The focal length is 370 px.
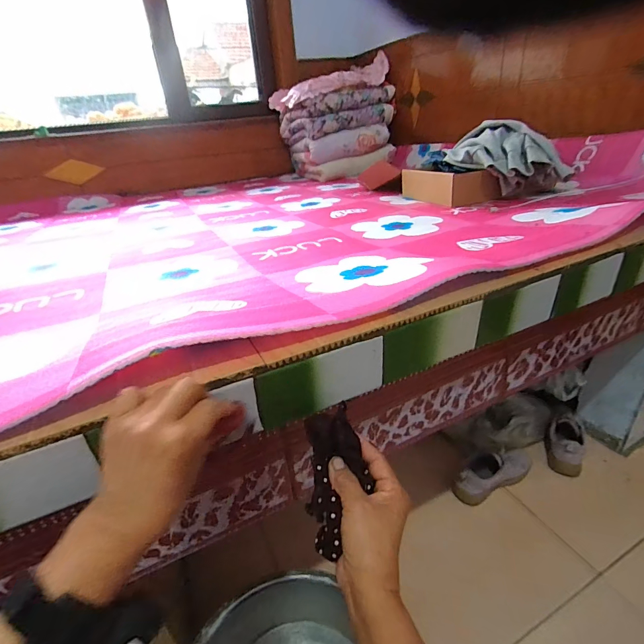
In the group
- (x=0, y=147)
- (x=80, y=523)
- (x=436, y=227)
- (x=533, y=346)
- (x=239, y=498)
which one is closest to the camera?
(x=80, y=523)

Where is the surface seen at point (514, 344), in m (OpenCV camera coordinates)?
(0.315, 0.036, 0.606)

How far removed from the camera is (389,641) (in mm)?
270

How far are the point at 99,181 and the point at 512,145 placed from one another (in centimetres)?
172.9

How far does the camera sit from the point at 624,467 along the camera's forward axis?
0.982 m

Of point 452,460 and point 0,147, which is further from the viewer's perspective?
point 0,147

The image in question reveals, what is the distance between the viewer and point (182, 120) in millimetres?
1932

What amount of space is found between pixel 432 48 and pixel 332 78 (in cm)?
47.5

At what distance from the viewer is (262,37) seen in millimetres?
1902

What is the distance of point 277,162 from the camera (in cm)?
209.9

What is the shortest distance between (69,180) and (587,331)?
2018mm

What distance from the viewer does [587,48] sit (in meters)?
1.175

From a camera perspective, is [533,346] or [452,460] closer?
[533,346]

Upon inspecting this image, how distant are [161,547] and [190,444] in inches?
9.69

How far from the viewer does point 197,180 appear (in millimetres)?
1974

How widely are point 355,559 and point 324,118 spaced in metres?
1.813

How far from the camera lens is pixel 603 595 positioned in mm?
733

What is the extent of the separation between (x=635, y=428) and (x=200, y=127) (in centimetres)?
212.2

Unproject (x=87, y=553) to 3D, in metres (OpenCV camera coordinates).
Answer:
(-0.159, 0.157, 0.252)

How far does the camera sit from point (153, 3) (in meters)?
1.590

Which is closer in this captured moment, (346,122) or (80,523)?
(80,523)

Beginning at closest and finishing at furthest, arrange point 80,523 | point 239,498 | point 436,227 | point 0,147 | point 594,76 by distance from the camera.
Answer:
1. point 80,523
2. point 239,498
3. point 436,227
4. point 594,76
5. point 0,147

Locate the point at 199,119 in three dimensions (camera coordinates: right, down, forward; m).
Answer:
(-0.634, -1.047, 1.918)
